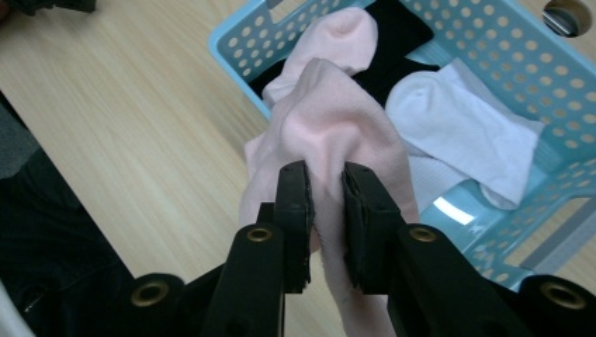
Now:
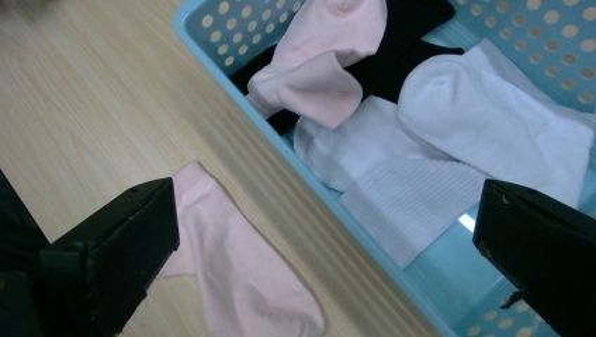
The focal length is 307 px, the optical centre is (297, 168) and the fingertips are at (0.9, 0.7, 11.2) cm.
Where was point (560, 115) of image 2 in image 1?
[513, 122]
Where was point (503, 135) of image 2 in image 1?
[467, 137]
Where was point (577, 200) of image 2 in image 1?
[522, 189]
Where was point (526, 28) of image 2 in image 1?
[487, 52]
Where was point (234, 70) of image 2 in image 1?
[250, 79]
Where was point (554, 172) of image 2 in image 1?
[506, 166]
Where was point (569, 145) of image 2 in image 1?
[519, 146]
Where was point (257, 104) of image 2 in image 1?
[271, 108]
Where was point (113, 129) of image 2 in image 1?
[146, 127]
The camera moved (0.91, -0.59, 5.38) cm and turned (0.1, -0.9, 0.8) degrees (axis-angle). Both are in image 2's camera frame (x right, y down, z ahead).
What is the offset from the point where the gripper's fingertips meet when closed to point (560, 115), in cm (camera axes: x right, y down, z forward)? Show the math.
In image 1: (513, 122)
Lens distortion: small
With the camera's turn undone = (513, 122) rotated by (-0.1, 0.9, -0.8) degrees = (520, 119)
Disparity in x = 520 - 560 = -40 px
Pixels from centre = 520 - 297 = 223 px
Depth = (focal length * move right - pixels from centre * move ahead) / disparity = (307 * 0.91 - 223 * 5.38) / (-40) = (279.37 - 1199.74) / (-40) = -920.37 / (-40) = 23.0 cm
Right of the camera: about 19.9 cm
Down from the camera: about -4.0 cm
Offset = (right, down, depth) - fingertips = (19.9, -4.0, 23.0) - (0.9, 0.7, 11.2) = (19.0, -4.7, 11.8) cm
Between the fingers? no
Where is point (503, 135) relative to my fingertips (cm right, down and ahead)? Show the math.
In image 1: (467, 137)
Lens distortion: small
With the camera's turn undone = (467, 137) rotated by (-0.1, 0.9, -0.8) degrees = (473, 135)
Disparity in x = 473 - 503 = -30 px
Pixels from centre = 473 - 297 = 176 px
Depth = (focal length * move right - pixels from centre * move ahead) / disparity = (307 * 0.91 - 176 * 5.38) / (-30) = (279.37 - 946.88) / (-30) = -667.51 / (-30) = 22.3 cm
Right of the camera: about 15.2 cm
Down from the camera: about -2.4 cm
Offset = (right, down, depth) - fingertips = (15.2, -2.4, 22.3) - (0.9, 0.7, 11.2) = (14.3, -3.1, 11.1) cm
Between the fingers? no
